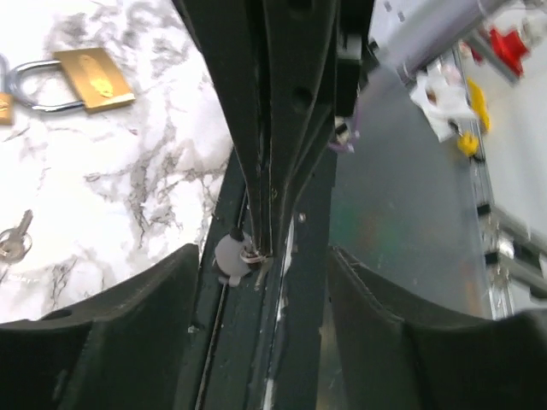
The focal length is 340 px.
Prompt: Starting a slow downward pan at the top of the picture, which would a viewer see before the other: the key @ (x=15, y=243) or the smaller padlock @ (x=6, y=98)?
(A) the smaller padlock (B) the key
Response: (A)

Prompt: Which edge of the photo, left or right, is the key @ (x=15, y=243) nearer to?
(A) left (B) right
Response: (A)

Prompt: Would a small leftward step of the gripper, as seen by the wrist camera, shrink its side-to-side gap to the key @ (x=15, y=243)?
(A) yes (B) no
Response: (A)

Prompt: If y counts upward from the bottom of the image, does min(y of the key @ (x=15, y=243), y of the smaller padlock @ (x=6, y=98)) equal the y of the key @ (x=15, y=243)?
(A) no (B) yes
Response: (B)

